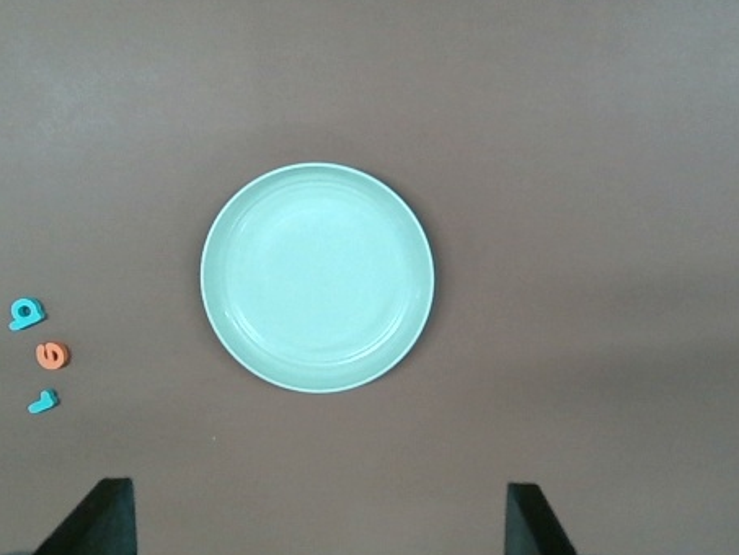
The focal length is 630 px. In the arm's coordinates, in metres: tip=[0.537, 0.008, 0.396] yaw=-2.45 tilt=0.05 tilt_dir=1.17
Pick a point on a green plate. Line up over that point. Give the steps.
Green plate: at (318, 276)
Where the gripper would land: (371, 272)
Error right in the image ~ -0.047 m
Error up in the image ~ -0.003 m
Image right, in the arm's axes = (cos(yaw), sin(yaw)) = (cos(-2.45), sin(-2.45)) = (-0.770, -0.638)
Image up, in the arm's axes = (-sin(yaw), cos(yaw)) = (0.638, -0.770)
Move = error right * image right + error up * image up = -0.047 * (-0.770, -0.638) + (-0.003) * (0.638, -0.770) = (0.034, 0.032) m
New position = tip + move = (0.537, 0.008) + (0.034, 0.032) = (0.571, 0.040) m
Distance to move = sqrt(0.034**2 + 0.032**2) = 0.047 m
Lined up before the move (within 0.02 m)? 0.047 >= 0.02, so no
